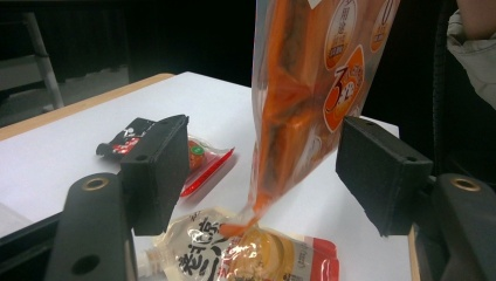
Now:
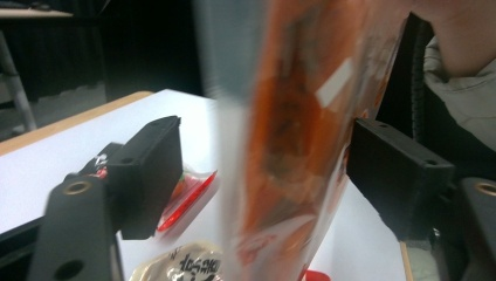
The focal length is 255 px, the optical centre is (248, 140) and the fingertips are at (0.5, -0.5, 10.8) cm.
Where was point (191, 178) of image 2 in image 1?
[210, 153]
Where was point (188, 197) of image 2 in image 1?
[207, 169]
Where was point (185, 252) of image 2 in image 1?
[204, 215]
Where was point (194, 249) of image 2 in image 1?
[212, 214]
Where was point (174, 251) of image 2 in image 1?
[194, 214]
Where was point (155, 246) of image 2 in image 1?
[177, 209]
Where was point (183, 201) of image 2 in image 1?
[202, 173]
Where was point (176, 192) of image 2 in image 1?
[196, 164]
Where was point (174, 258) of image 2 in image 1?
[194, 220]
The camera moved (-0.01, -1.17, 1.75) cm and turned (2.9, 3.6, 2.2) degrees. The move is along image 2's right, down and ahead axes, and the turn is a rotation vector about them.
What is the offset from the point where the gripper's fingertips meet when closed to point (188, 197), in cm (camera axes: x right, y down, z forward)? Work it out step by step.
Same point in image 1: (207, 169)
Lens distortion: small
Without the rotation = (207, 169) rotated by (-2.9, -3.6, -2.2) degrees = (191, 184)
Disparity in y = 184 - 197 = -13 px
Pixels from centre = 184 - 140 = 44 px
Depth = (focal length × move down - pixels from centre × move ahead) / disparity = (255 × (-1.17) - 44 × 1.75) / (-13) = (-298.35 - 77) / (-13) = -375.35 / (-13) = 28.9 cm
Right of the camera = (x - centre x) × depth / focal length = (188 - 248) × 28.9 / 255 = -6.8 cm
Down from the camera = (y - centre y) × depth / focal length = (197 - 140) × 28.9 / 255 = 6.5 cm
From the fingertips = (right, down, depth) - fingertips = (-6.8, 6.5, 28.9) - (0.5, -0.5, 10.8) = (-7.3, 7.0, 18.1) cm
Would closing now pinch that exact spot? no
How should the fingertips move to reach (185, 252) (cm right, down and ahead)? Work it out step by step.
Same point in image 1: (204, 215)
Lens distortion: small
Without the rotation = (204, 215) rotated by (-2.9, -3.6, -2.2) degrees = (190, 232)
Disparity in y = 232 - 252 = -20 px
Pixels from centre = 232 - 140 = 92 px
Depth = (focal length × move down - pixels from centre × move ahead) / disparity = (255 × (-1.17) - 92 × 1.75) / (-20) = (-298.35 - 161) / (-20) = -459.35 / (-20) = 23.0 cm
Right of the camera = (x - centre x) × depth / focal length = (185 - 248) × 23.0 / 255 = -5.7 cm
Down from the camera = (y - centre y) × depth / focal length = (252 - 140) × 23.0 / 255 = 10.1 cm
From the fingertips = (right, down, depth) - fingertips = (-5.7, 10.1, 23.0) - (0.5, -0.5, 10.8) = (-6.2, 10.6, 12.2) cm
Would closing now pinch that exact spot? no
